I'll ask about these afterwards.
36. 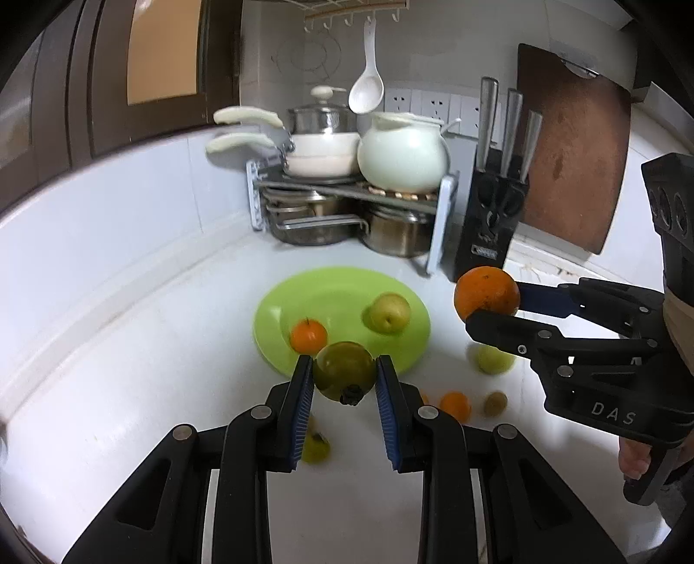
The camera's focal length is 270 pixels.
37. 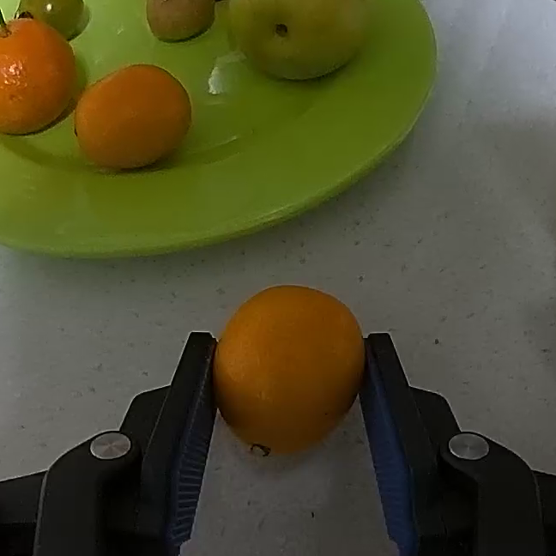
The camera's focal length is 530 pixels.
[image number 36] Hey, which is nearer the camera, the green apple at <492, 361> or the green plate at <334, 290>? The green apple is closer.
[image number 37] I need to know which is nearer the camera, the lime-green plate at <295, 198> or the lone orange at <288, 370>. The lone orange is in front.
